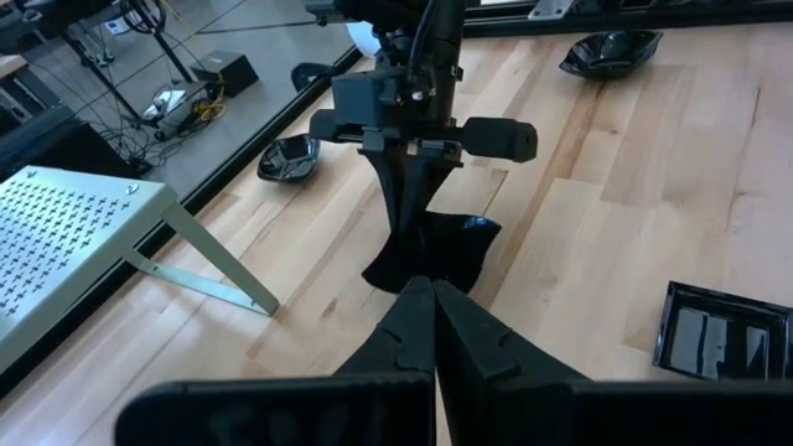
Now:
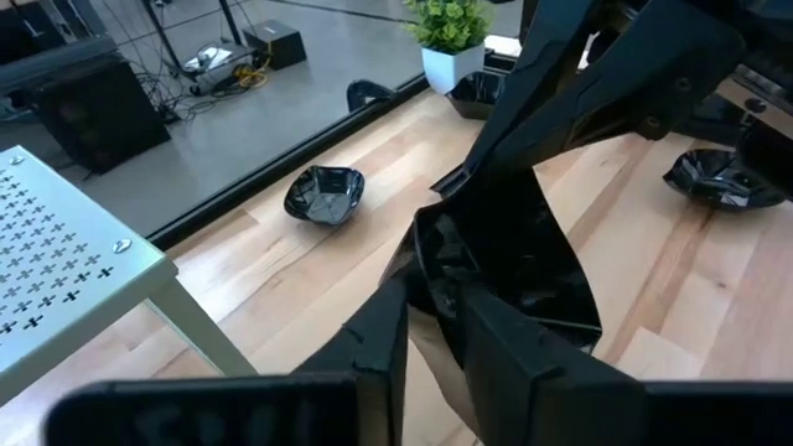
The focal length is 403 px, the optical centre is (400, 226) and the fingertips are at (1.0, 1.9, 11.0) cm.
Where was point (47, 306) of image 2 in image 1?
[92, 234]
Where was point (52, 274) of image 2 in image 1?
[88, 219]
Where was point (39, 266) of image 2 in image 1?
[76, 219]
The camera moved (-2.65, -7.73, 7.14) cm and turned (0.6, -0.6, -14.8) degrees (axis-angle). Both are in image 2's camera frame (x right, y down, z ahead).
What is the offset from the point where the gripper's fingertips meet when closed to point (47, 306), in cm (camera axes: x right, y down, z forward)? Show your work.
Same point in image 1: (92, 234)
Lens distortion: small
With the camera's turn undone = (92, 234) rotated by (-0.6, 0.6, 14.8) degrees = (106, 160)
Shift in y = 160 − 306 = -146 px
Pixels from centre = 160 − 226 = -66 px
Depth = (focal length × move down − pixels from centre × move ahead) / shift = (403 × (-7.73) − (-66) × 7.14) / (-146) = (-3115.19 − (-471.24)) / (-146) = -2643.95 / (-146) = 18.1 cm
Right of the camera ≈ -16.1 cm
Down from the camera ≈ 3.7 cm
From the fingertips = (right, down, depth) − fingertips = (-16.1, 3.7, 18.1) − (1.0, 1.9, 11.0) = (-17.1, 1.8, 7.1) cm
Between the fingers? no
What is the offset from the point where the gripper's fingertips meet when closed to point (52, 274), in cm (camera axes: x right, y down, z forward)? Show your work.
Same point in image 1: (88, 219)
Lens distortion: small
With the camera's turn undone = (88, 219) rotated by (-0.6, 0.6, 14.8) degrees = (106, 145)
Shift in y = 145 − 274 = -129 px
Pixels from centre = 145 − 226 = -81 px
Depth = (focal length × move down − pixels from centre × move ahead) / shift = (403 × (-7.73) − (-81) × 7.14) / (-129) = (-3115.19 − (-578.34)) / (-129) = -2536.85 / (-129) = 19.7 cm
Right of the camera ≈ -17.3 cm
Down from the camera ≈ 2.4 cm
From the fingertips = (right, down, depth) − fingertips = (-17.3, 2.4, 19.7) − (1.0, 1.9, 11.0) = (-18.3, 0.5, 8.7) cm
Between the fingers? no
